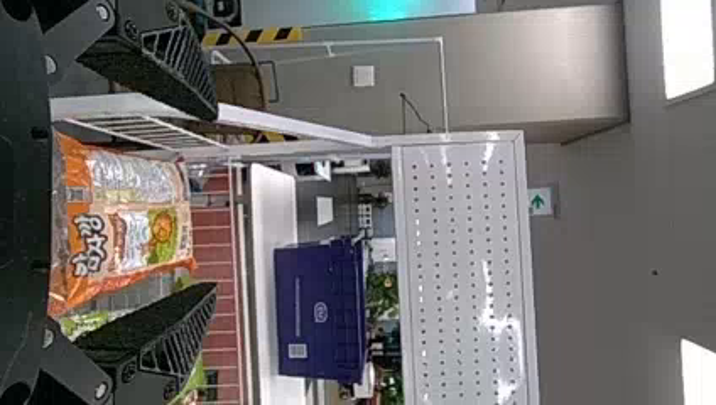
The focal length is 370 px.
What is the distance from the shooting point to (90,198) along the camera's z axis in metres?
0.314

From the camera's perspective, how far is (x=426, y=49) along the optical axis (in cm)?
219.7

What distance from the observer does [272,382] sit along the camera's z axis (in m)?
1.358

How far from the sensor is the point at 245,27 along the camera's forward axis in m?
2.364

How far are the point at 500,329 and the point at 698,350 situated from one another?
1.890 meters

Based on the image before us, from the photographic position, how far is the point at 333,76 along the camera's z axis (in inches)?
88.46

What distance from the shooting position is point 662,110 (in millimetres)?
1861

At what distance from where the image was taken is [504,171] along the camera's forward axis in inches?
20.84

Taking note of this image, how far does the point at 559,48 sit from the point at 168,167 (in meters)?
2.355

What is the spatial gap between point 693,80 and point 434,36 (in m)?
1.277

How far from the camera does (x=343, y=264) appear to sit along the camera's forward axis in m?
1.393

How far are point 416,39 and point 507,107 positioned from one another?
67.3 centimetres

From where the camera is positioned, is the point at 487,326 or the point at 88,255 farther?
the point at 487,326

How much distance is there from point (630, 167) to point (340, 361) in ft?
6.563

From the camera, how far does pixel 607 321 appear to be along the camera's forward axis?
2.411m

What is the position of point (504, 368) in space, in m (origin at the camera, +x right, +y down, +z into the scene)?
(0.212, 0.244, 0.529)

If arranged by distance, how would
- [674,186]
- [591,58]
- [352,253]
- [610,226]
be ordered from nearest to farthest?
[352,253], [674,186], [591,58], [610,226]

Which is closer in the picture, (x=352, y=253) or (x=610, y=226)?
(x=352, y=253)

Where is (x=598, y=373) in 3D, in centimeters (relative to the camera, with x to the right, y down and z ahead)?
(168.6, 121.3, 253.7)

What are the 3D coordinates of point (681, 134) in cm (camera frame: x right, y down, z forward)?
(157.1, -32.6, 175.9)

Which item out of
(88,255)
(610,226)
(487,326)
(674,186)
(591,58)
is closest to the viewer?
(88,255)

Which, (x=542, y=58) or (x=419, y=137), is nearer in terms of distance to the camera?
(x=419, y=137)

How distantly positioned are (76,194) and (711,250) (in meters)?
2.253
